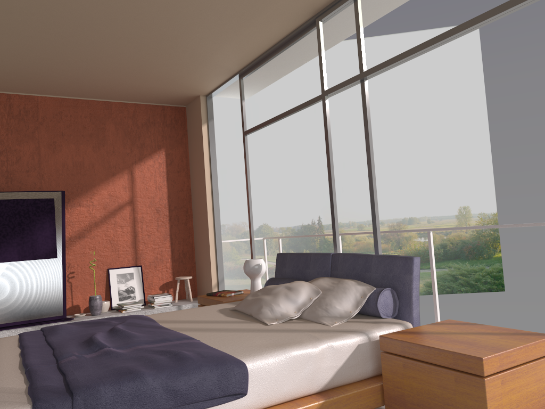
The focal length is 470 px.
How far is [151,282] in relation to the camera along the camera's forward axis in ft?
22.0

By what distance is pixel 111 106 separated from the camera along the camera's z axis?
662 centimetres

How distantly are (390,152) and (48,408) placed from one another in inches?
877

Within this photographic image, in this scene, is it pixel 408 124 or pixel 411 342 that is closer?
pixel 411 342

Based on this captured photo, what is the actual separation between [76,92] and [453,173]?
19.6 meters

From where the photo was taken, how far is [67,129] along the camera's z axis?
20.7 feet

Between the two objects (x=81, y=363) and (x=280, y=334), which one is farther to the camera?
(x=280, y=334)

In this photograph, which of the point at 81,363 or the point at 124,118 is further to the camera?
the point at 124,118

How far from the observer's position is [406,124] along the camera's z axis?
74.7 feet

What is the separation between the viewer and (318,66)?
77.3 feet

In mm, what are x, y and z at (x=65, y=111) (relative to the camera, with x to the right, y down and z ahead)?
(-2764, -1249, 6309)

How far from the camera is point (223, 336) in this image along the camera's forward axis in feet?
9.06

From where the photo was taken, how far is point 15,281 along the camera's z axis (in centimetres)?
544

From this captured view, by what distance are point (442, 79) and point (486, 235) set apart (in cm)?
767

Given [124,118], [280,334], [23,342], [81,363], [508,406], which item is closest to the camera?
[508,406]

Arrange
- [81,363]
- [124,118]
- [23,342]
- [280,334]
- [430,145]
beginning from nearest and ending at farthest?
[81,363]
[280,334]
[23,342]
[124,118]
[430,145]

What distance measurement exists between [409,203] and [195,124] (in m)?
17.5

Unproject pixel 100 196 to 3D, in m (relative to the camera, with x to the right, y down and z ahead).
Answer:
(-2.34, -0.11, 6.44)

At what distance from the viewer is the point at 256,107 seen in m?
24.0

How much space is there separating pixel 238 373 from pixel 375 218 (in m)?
2.12

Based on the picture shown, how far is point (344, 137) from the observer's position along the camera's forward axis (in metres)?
23.2

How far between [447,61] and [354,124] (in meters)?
5.27

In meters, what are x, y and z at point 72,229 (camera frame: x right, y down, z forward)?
(-2.64, 0.33, 6.22)
